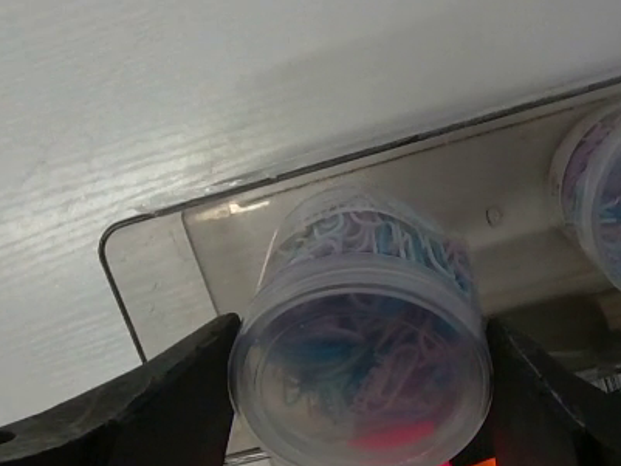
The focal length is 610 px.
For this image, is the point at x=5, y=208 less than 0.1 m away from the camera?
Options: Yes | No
No
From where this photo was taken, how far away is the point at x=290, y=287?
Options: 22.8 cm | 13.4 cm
13.4 cm
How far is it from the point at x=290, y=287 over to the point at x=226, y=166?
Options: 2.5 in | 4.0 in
4.0 in
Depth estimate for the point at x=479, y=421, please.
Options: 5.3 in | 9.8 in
5.3 in
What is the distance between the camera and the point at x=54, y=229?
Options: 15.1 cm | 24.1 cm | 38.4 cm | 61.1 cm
24.1 cm
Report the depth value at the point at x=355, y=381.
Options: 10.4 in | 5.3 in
5.3 in
